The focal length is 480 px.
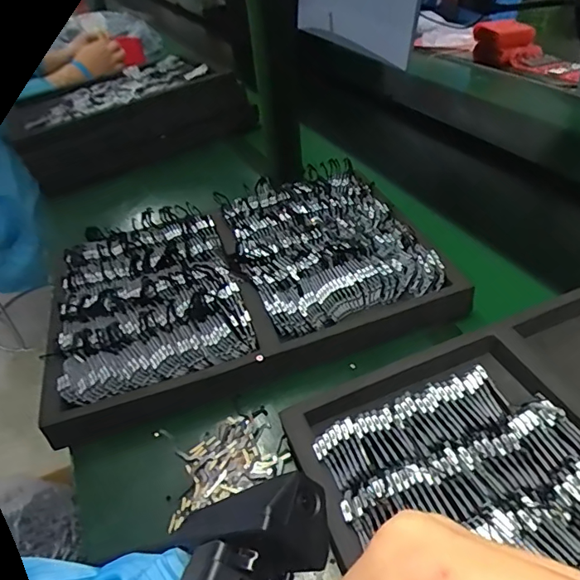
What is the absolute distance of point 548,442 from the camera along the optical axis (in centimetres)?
34.7

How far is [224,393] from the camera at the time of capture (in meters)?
0.451

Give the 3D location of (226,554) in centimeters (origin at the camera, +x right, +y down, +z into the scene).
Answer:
(-2.3, 9.8, 17.6)

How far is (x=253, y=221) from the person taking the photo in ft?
2.011

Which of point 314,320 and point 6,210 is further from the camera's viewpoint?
point 6,210

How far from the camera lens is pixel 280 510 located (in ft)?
0.594

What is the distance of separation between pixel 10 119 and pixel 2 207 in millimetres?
299

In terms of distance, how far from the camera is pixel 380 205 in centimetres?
60.6

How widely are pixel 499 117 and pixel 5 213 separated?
114.2 cm

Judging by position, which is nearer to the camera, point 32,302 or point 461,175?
point 461,175

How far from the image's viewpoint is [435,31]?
55.88 inches

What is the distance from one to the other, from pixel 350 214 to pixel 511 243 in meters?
0.731

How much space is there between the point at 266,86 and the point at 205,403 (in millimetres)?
494

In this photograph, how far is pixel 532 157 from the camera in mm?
1059

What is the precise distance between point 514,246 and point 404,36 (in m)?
0.597

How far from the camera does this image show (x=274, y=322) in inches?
19.23

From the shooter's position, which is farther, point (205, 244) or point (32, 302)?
point (32, 302)

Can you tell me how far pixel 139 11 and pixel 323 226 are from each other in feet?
4.295

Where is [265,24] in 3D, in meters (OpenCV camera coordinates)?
(-0.033, -0.364, 0.651)

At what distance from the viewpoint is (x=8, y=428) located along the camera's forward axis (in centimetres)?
133.9

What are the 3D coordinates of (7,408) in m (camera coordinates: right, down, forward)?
(-0.821, 0.345, 1.381)

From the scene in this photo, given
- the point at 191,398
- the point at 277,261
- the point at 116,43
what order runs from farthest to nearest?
the point at 116,43, the point at 277,261, the point at 191,398

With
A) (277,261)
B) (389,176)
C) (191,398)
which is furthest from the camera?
(389,176)
